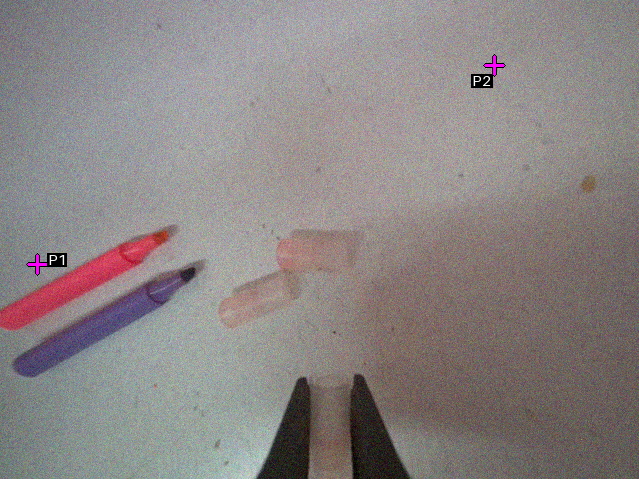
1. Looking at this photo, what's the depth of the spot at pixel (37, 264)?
Around 7.4in
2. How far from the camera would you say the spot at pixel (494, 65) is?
Around 5.6in
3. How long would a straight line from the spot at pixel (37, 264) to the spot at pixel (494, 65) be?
Around 12.2in
